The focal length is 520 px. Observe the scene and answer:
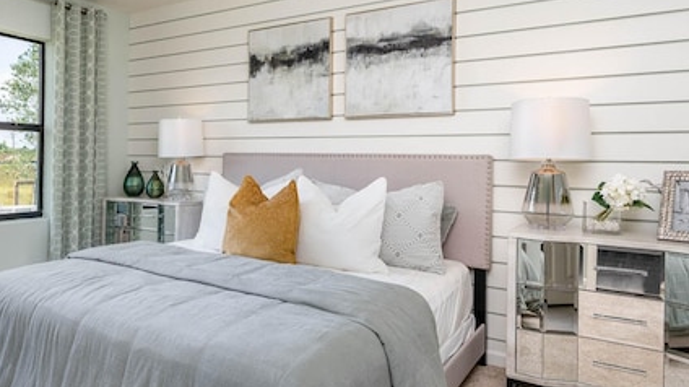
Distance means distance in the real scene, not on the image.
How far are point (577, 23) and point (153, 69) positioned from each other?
3118 mm

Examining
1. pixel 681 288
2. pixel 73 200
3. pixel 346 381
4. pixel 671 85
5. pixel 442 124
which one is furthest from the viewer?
pixel 73 200

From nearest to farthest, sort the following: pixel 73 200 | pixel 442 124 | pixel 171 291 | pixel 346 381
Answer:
pixel 346 381
pixel 171 291
pixel 442 124
pixel 73 200

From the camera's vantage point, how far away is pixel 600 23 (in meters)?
2.82

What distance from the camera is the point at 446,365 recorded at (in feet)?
7.66

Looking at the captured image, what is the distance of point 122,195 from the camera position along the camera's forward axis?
431 cm

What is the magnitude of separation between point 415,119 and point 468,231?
0.75m

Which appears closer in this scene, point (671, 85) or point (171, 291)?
point (171, 291)

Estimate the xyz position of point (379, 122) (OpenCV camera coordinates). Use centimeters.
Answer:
(21, -44, 336)

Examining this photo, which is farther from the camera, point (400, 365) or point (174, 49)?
point (174, 49)

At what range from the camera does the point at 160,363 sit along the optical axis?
1432 mm

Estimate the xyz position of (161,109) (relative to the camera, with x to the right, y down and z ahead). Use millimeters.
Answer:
(-1532, -699, 4232)

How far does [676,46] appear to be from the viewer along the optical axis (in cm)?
269

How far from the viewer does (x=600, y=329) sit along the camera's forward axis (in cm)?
236

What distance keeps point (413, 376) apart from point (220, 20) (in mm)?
3164

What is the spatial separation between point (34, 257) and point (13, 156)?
30.6 inches

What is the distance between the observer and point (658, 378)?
88.8 inches

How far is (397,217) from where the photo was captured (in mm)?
2764

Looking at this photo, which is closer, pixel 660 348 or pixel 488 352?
pixel 660 348

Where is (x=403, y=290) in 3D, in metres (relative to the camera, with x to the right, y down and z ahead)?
(0.22, 0.38, 2.04)

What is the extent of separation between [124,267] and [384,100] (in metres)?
1.87

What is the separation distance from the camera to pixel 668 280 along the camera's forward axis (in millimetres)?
2235

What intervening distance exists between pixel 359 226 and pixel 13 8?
2935 mm
